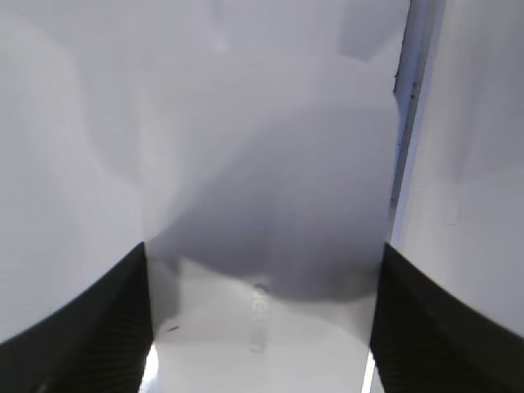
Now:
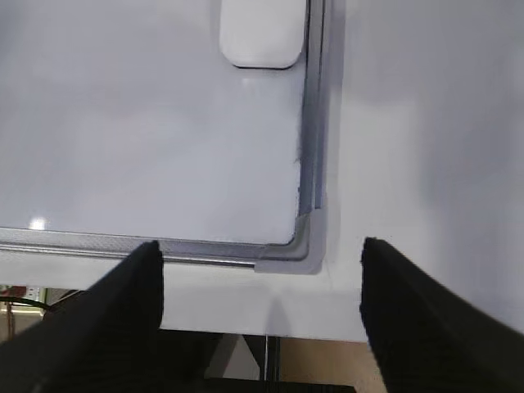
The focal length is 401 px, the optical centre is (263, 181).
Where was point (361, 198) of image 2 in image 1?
hidden
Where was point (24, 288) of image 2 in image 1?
out of view
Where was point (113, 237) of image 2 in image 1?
out of view
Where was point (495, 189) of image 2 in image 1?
out of view
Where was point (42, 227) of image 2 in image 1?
out of view
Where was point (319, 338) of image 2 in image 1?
out of view
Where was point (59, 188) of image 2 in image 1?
hidden
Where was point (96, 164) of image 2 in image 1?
hidden
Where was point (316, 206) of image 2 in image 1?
out of view
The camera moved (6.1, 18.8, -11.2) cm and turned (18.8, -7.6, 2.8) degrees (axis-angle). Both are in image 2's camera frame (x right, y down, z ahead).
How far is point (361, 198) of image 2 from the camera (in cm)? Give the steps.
In image 1: hidden, so can't triangulate
Estimated depth ≈ 31.0 cm
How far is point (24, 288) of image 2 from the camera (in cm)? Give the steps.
In image 1: out of view, so can't triangulate
Estimated depth ≈ 31.6 cm
